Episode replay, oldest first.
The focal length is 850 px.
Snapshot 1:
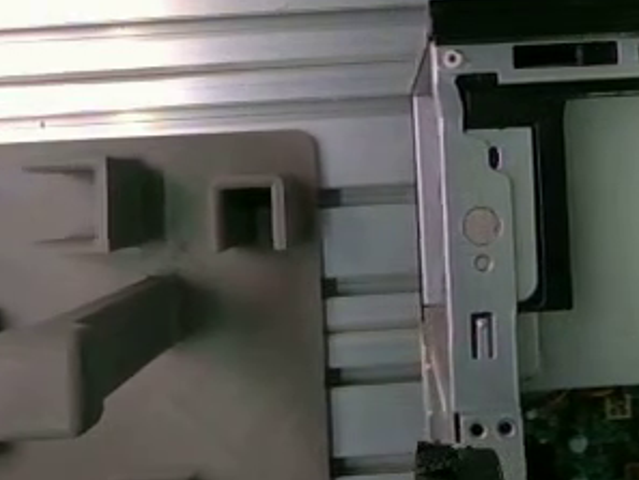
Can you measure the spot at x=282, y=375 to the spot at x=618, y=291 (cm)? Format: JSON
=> {"value_cm": 19.6}
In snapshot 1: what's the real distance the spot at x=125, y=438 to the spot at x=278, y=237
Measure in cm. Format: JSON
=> {"value_cm": 12.1}
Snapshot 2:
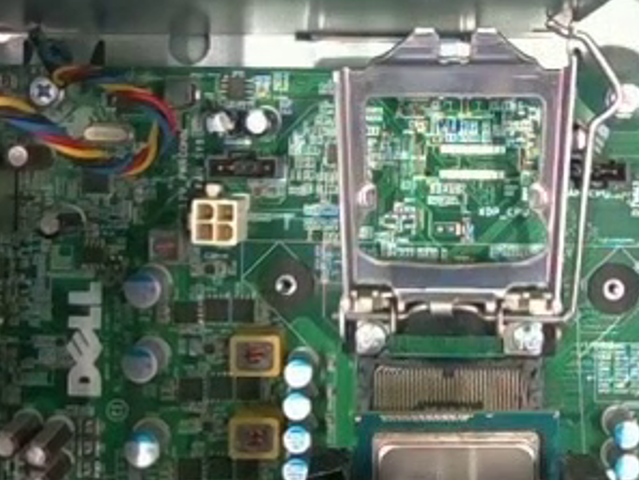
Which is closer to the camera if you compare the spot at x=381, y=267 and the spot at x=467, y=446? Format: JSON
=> {"value": "spot at x=467, y=446"}
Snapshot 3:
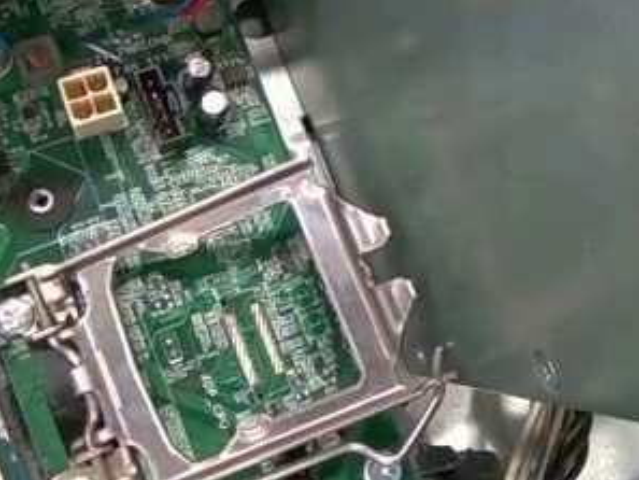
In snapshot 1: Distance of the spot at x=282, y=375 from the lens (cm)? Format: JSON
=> {"value_cm": 38.5}
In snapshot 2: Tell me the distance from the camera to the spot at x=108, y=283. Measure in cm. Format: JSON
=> {"value_cm": 20.3}
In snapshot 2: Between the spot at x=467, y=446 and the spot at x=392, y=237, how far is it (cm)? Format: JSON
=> {"value_cm": 5.7}
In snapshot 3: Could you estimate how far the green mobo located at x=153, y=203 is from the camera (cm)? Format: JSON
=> {"value_cm": 17.8}
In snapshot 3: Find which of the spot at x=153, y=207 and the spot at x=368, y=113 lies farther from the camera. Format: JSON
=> {"value": "spot at x=153, y=207"}
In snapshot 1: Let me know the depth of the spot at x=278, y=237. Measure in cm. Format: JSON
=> {"value_cm": 34.1}
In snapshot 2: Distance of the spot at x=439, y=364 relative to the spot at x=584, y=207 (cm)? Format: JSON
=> {"value_cm": 4.9}
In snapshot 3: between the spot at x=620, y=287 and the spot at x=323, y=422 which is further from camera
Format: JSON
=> {"value": "spot at x=323, y=422"}
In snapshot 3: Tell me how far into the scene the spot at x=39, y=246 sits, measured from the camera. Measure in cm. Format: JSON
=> {"value_cm": 17.4}
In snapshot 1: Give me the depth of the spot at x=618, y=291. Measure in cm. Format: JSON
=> {"value_cm": 21.9}
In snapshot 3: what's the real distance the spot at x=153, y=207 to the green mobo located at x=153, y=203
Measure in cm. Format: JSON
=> {"value_cm": 0.1}
